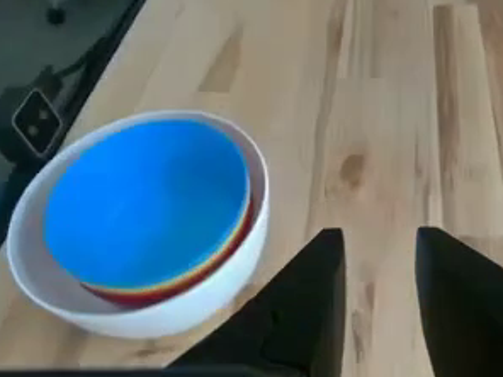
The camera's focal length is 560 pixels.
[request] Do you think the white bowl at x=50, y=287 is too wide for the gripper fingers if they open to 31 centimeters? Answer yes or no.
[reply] No
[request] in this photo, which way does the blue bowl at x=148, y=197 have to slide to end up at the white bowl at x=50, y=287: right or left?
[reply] Left
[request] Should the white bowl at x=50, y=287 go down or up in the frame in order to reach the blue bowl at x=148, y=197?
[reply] Up
